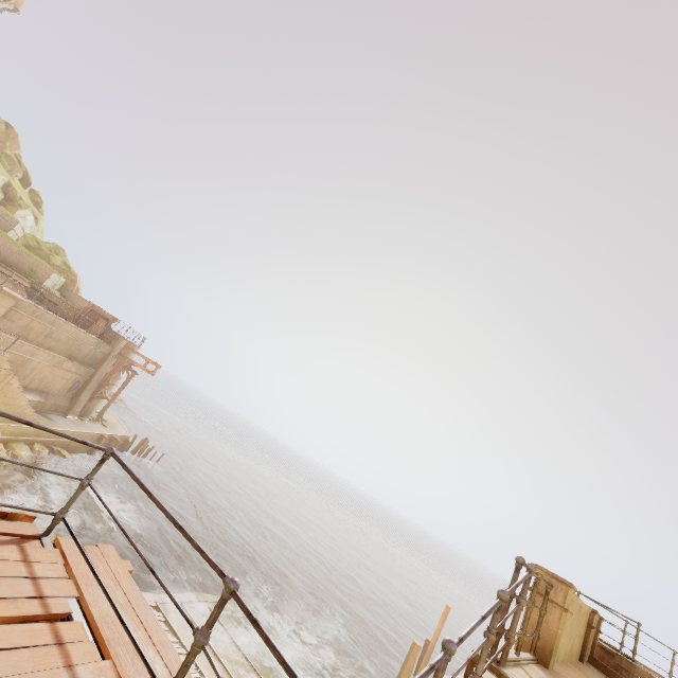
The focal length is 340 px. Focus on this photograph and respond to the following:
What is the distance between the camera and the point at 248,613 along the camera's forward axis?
225 centimetres

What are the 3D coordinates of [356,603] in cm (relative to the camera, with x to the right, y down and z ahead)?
(165, 2502, 3209)

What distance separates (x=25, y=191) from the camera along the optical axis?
3394cm

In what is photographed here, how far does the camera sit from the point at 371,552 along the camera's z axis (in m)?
64.4

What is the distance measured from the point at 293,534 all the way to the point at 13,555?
4648cm

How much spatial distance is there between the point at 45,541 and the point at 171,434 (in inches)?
2525

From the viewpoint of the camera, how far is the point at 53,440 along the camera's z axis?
22000 mm

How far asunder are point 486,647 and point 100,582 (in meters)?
3.41

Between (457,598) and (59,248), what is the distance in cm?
9222

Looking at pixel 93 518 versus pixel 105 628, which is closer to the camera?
pixel 105 628

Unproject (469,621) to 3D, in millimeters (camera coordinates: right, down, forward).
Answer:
(21673, 46768, 56156)

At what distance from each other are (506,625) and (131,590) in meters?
104

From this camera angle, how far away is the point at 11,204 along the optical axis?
97.0ft

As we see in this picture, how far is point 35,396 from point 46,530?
25525 millimetres

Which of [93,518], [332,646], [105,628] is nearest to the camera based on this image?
[105,628]

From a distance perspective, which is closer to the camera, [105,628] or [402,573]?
[105,628]

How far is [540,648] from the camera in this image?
197 inches

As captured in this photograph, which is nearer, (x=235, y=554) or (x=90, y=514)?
(x=90, y=514)

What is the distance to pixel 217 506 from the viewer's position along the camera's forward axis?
35.6 m

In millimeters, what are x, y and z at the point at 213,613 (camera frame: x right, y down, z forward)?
(-880, 1928, 2377)

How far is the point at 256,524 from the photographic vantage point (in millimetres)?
37656

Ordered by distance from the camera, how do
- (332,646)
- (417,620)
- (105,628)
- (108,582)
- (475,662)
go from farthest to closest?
(417,620), (332,646), (475,662), (108,582), (105,628)

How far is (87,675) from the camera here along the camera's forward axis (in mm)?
2311
